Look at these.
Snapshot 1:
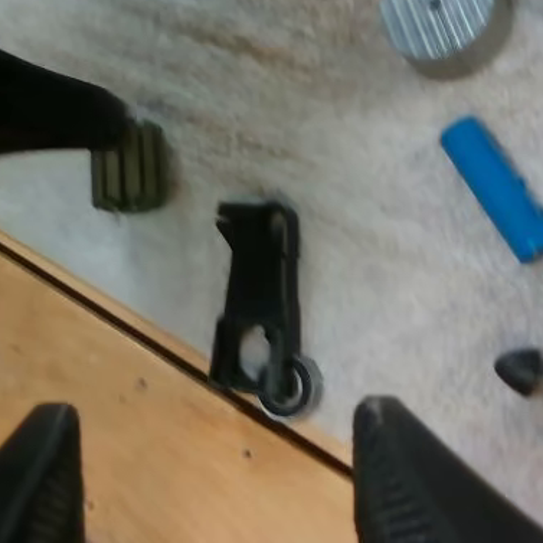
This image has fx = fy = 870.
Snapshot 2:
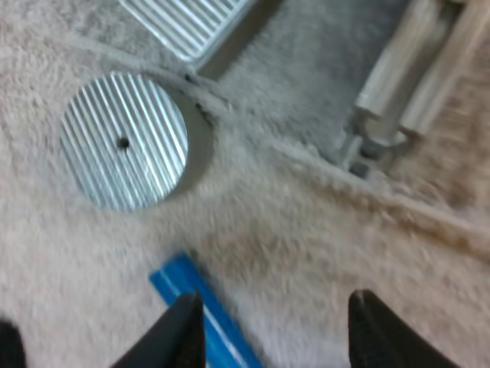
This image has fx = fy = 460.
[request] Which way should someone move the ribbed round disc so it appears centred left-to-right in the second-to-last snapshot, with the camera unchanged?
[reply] left
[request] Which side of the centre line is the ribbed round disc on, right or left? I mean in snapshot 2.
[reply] left
